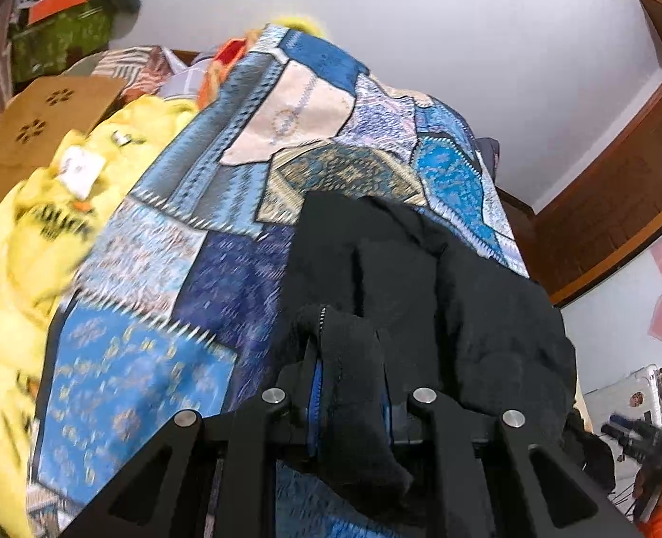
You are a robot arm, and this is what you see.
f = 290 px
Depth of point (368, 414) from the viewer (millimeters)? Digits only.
75
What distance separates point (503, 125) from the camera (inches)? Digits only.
53.6
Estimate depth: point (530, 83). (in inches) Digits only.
42.7
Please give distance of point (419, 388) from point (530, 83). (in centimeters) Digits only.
181.0
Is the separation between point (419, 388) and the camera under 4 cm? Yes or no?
no
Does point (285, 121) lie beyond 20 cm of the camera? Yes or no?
yes
